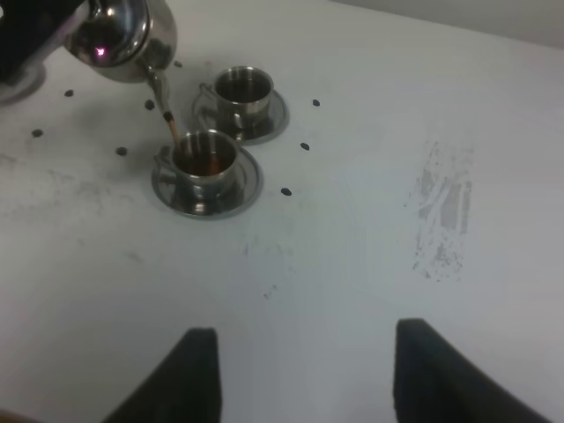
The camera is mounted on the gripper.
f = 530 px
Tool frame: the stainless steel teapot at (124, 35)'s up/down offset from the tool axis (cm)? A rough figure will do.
5 centimetres up
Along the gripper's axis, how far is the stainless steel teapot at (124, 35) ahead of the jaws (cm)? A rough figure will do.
Approximately 28 centimetres
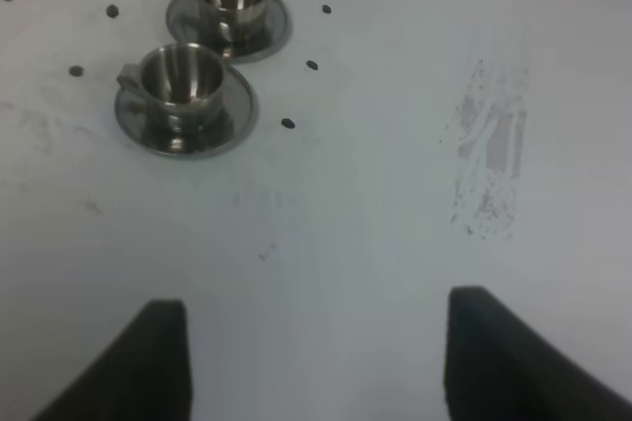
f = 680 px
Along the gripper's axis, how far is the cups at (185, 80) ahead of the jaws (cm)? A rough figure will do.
Approximately 35 centimetres
